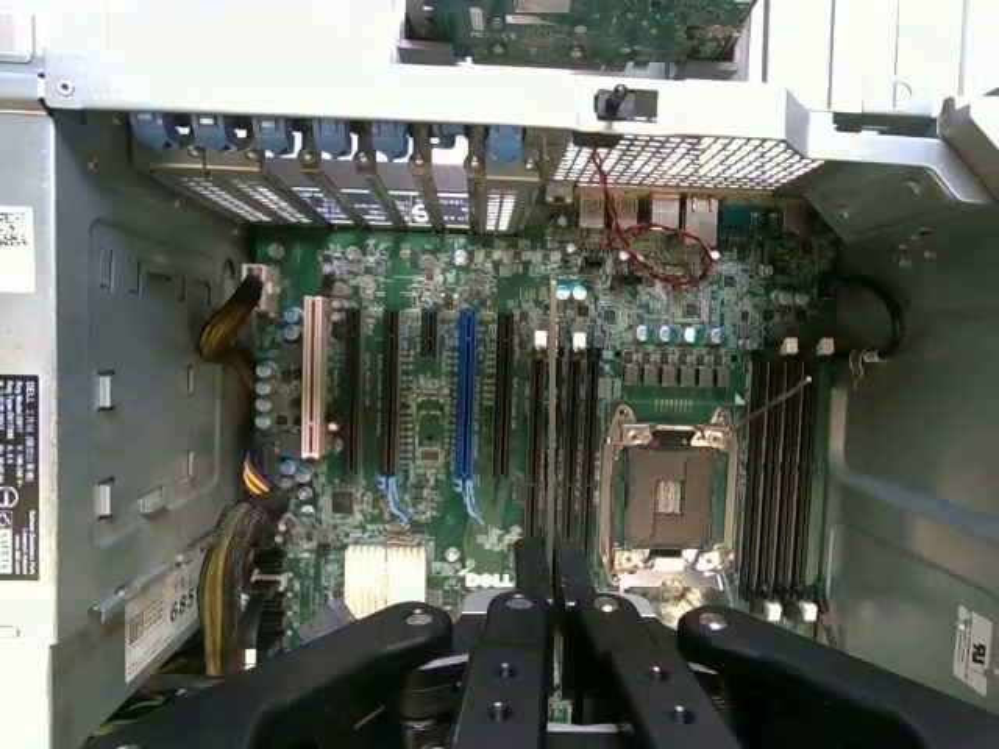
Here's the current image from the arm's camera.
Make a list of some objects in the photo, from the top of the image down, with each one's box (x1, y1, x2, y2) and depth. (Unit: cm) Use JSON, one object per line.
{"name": "green circuit board", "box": [432, 0, 754, 69], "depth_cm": 30.5}
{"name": "red wire", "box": [592, 148, 715, 289], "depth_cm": 33.1}
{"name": "green circuit board", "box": [254, 204, 837, 646], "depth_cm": 34.3}
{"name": "white connector slot", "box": [240, 264, 281, 315], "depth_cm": 32.4}
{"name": "black yellow cable bundle", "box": [198, 275, 264, 390], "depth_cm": 27.0}
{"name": "white connector slot", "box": [301, 296, 329, 459], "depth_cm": 32.4}
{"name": "black RAM slot", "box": [345, 309, 364, 474], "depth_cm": 33.2}
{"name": "blue expansion slot", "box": [454, 309, 485, 524], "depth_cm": 33.6}
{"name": "black RAM slot", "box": [381, 311, 401, 476], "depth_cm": 33.7}
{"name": "black RAM slot", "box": [420, 311, 440, 359], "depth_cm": 33.4}
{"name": "black RAM slot", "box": [493, 312, 515, 477], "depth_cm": 33.5}
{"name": "black RAM slot", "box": [579, 350, 603, 559], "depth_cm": 33.7}
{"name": "black RAM slot", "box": [560, 351, 582, 541], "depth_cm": 34.0}
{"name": "black RAM slot", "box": [524, 353, 546, 537], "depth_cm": 34.0}
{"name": "black RAM slot", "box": [741, 356, 771, 598], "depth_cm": 35.1}
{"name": "black RAM slot", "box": [777, 359, 810, 595], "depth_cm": 35.3}
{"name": "black RAM slot", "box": [793, 368, 818, 591], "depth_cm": 34.6}
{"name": "black yellow cable bundle", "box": [198, 501, 273, 677], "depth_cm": 26.0}

